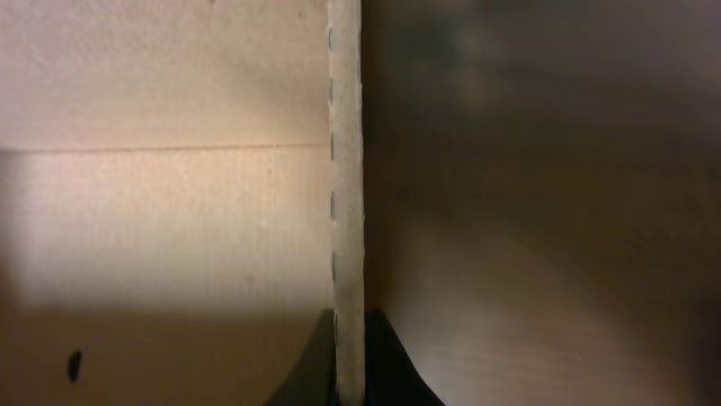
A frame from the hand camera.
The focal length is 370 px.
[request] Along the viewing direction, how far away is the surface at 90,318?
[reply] Roughly 165 mm
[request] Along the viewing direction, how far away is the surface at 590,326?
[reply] Roughly 149 mm
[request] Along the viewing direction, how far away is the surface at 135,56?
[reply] Roughly 158 mm
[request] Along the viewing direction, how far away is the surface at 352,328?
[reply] Roughly 74 mm
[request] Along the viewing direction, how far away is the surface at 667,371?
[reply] Roughly 145 mm
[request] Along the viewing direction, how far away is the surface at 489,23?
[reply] Roughly 164 mm
